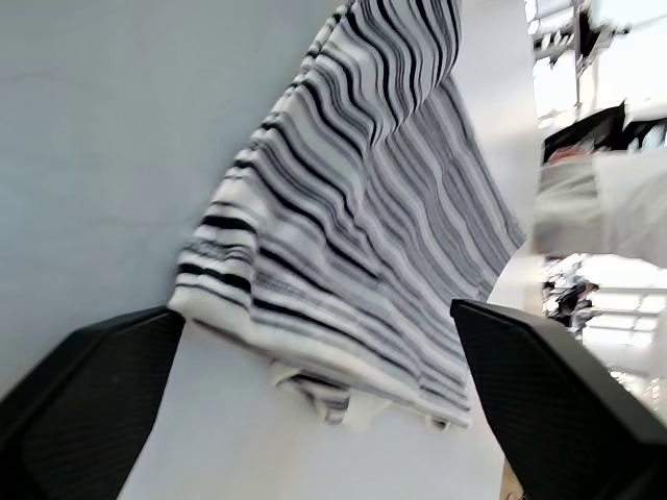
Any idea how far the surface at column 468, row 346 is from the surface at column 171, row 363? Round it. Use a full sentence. The Euclidean distance from the surface at column 468, row 346 to the surface at column 171, row 363 measures 0.08 m.
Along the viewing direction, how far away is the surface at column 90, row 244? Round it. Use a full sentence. The camera sees the surface at column 90, row 244 at a depth of 0.09 m.
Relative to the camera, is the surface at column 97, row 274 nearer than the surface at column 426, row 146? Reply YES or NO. YES
